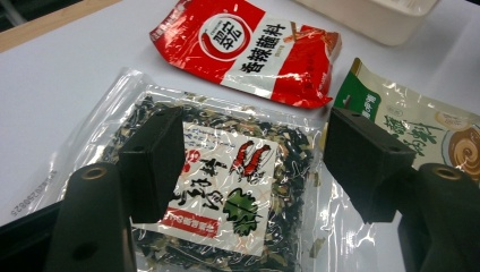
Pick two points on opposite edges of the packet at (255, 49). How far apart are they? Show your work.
Real span ≈ 20.5 cm
Edges: (162, 21), (329, 72)
Span in pixels = sqrt((329 - 162)^2 + (72 - 21)^2) = 175 px
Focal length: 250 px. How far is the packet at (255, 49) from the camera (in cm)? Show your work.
Distance = focal length * real span / span in pixels = 250 * 20.5 / 175 = 29.3 cm
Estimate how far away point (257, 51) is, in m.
0.30
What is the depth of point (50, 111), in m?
0.24
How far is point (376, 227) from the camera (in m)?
0.20
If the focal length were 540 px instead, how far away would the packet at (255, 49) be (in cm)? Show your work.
Distance = focal length * real span / span in pixels = 540 * 20.5 / 175 = 63.3 cm
